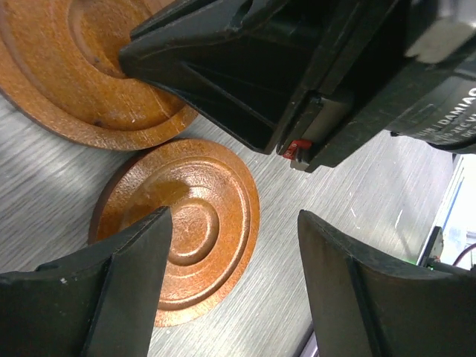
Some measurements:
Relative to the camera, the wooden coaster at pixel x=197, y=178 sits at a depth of 16.7 cm.
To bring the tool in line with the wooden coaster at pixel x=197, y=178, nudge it left.
